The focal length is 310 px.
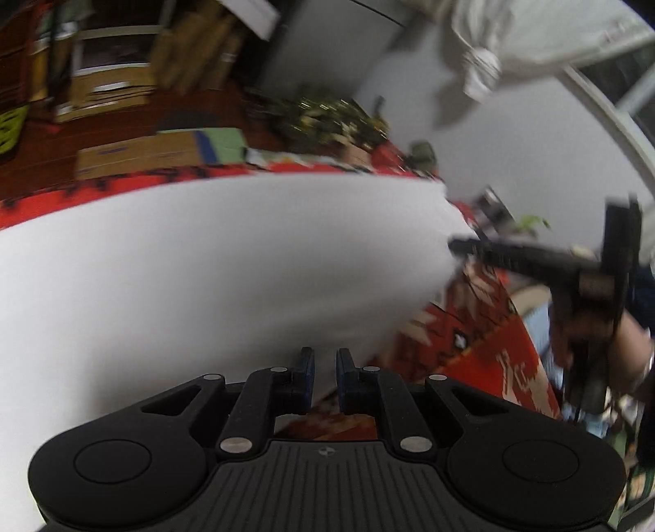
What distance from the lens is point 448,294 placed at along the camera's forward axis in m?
0.274

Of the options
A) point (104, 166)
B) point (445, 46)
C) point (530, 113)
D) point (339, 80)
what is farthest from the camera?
point (339, 80)

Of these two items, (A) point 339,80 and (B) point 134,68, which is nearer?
(B) point 134,68

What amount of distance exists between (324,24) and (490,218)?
107.2 centimetres

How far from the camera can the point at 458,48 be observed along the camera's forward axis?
0.928 m

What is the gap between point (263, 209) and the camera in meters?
0.178

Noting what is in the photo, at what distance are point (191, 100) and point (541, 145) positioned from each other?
1403 mm

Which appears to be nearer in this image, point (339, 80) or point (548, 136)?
point (548, 136)

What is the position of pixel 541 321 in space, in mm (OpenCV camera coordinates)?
(321, 55, 373)

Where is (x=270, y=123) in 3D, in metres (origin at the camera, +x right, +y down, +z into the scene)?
(-0.242, -0.686, 1.149)

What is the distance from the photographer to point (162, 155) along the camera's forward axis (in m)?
0.805

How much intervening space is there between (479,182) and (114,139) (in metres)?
1.395

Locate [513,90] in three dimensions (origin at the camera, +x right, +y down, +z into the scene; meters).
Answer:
(0.716, -0.749, 0.827)

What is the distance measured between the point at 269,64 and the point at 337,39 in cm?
32.4

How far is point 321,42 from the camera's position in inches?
40.24

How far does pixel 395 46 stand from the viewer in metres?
1.164

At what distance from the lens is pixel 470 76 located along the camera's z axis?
0.847 metres

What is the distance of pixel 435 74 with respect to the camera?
3.511 feet

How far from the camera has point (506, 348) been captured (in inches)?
10.94

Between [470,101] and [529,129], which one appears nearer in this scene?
[529,129]

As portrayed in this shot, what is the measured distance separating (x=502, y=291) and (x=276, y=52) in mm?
1271

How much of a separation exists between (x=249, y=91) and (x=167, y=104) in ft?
1.278

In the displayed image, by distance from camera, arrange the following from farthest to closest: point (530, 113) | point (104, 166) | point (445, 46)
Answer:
point (445, 46) → point (530, 113) → point (104, 166)
